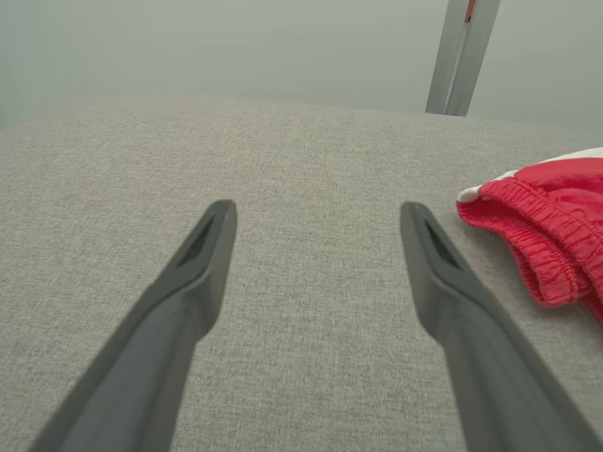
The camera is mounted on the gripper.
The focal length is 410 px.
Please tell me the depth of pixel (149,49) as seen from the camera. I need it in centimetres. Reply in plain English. The depth of pixel (149,49) is 73.5 cm.
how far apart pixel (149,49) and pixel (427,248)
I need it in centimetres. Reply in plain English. The Euclidean distance from pixel (149,49) to pixel (427,248) measures 79.2 cm.
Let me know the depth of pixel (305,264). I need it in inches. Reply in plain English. The range from the camera to pixel (305,264) is 9.9 in.
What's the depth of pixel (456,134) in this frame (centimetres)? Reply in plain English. The distance between the lens and pixel (456,134) is 39.2 cm.
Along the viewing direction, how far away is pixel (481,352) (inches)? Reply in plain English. Pixel (481,352) appears at a camera distance of 2.8 in.
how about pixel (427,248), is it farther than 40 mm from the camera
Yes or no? Yes.
